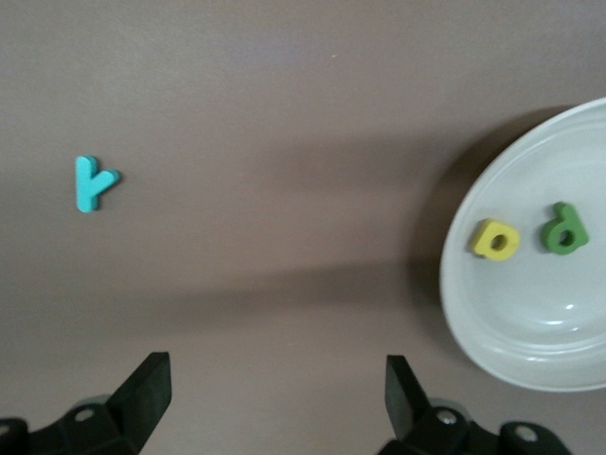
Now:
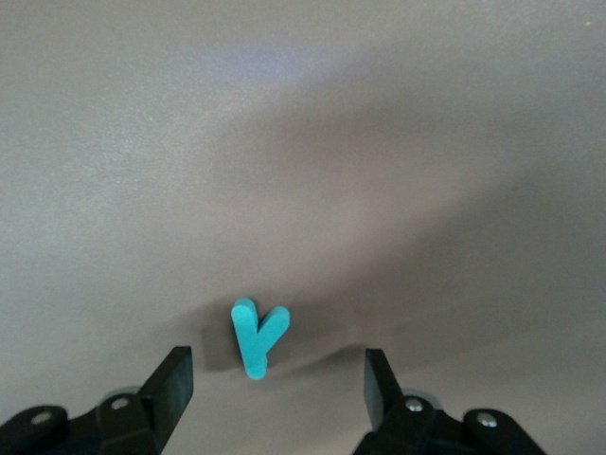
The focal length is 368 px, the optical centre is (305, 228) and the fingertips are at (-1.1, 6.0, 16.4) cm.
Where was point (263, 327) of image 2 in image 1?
[96, 178]
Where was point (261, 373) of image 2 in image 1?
[88, 209]
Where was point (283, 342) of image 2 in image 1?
[110, 194]
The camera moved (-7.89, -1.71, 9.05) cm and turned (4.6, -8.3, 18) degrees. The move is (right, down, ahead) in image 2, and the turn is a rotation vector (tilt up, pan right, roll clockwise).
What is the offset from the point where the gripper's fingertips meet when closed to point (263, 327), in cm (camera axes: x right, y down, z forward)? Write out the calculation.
Same point in image 1: (96, 178)
Lens distortion: small
Corrected for the turn = (96, 178) rotated by (-4.6, 8.3, -18) degrees = (161, 264)
Shift in x = 161 − 263 = -102 px
Pixels from centre = 161 − 305 = -144 px
Depth = (focal length × move right − pixels from centre × move ahead) / shift = (368 × (-7.89) − (-144) × 9.05) / (-102) = (-2903.52 − (-1303.2)) / (-102) = -1600.32 / (-102) = 15.7 cm
Right of the camera = (x − centre x) × depth / focal length = (263 − 305) × 15.7 / 368 = -1.8 cm
Down from the camera = (y − centre y) × depth / focal length = (327 − 228) × 15.7 / 368 = 4.2 cm
Offset = (right, down, depth) − fingertips = (-1.8, 4.2, 15.7) − (-1.1, 6.0, 16.4) = (-0.7, -1.8, -0.7) cm
Between the fingers? no
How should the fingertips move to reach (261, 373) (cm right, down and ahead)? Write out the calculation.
Same point in image 1: (88, 209)
Lens distortion: small
Corrected for the turn = (88, 209) rotated by (-4.6, 8.3, -18) degrees = (162, 294)
Shift in x = 162 − 261 = -99 px
Pixels from centre = 162 − 305 = -143 px
Depth = (focal length × move right − pixels from centre × move ahead) / shift = (368 × (-7.89) − (-143) × 9.05) / (-99) = (-2903.52 − (-1294.15)) / (-99) = -1609.37 / (-99) = 16.3 cm
Right of the camera = (x − centre x) × depth / focal length = (261 − 305) × 16.3 / 368 = -1.9 cm
Down from the camera = (y − centre y) × depth / focal length = (373 − 228) × 16.3 / 368 = 6.4 cm
Offset = (right, down, depth) − fingertips = (-1.9, 6.4, 16.3) − (-1.1, 6.0, 16.4) = (-0.8, 0.4, -0.1) cm
Between the fingers? yes
